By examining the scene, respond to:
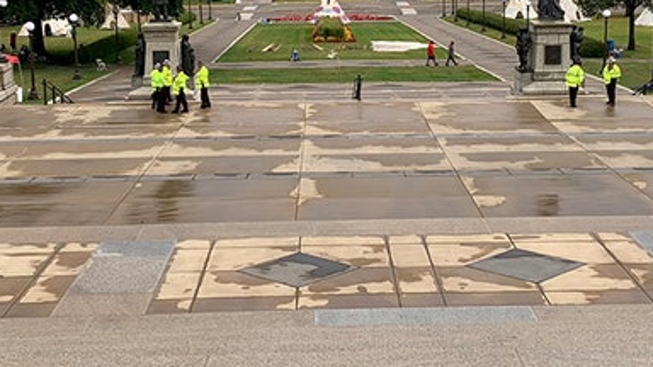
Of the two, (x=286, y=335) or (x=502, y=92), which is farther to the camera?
(x=502, y=92)

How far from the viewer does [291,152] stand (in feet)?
65.4

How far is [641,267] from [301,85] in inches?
1165

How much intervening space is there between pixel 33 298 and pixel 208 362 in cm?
328

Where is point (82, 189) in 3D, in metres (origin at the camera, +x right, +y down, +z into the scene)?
(-3.81, 0.08, 16.92)

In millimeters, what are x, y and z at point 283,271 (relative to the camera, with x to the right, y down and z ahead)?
(-470, 953, 11773)

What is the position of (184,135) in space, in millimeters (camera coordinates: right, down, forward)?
(-2918, -1007, 22139)

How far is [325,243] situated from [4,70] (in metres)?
19.6

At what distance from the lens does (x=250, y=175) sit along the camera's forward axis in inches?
701

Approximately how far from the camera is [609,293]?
10837mm

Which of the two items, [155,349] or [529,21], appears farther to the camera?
[529,21]

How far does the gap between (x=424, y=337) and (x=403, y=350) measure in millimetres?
505

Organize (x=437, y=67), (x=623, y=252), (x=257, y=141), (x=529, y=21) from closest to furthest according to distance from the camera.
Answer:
(x=623, y=252) < (x=257, y=141) < (x=529, y=21) < (x=437, y=67)

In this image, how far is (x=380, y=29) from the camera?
242 ft

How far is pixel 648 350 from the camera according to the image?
336 inches

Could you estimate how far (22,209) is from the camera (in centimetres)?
1563

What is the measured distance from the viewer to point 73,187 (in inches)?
671

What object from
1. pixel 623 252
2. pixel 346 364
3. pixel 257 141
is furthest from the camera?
pixel 257 141

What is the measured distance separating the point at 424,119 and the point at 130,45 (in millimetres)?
42000

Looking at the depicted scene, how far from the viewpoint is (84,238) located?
1329cm

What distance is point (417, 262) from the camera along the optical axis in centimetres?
1200

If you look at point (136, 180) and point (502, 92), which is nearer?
point (136, 180)

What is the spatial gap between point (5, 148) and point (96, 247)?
866 centimetres
